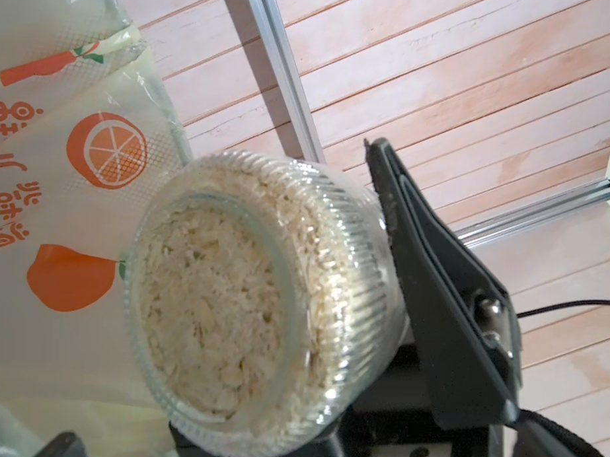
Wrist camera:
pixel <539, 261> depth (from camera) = 90.7 cm
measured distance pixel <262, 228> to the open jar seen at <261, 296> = 1.4 cm
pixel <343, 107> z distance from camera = 66.0 cm
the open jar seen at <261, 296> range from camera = 10.0 cm
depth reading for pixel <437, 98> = 69.6 cm
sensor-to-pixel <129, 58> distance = 28.3 cm
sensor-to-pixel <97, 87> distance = 28.2 cm
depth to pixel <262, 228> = 9.8 cm
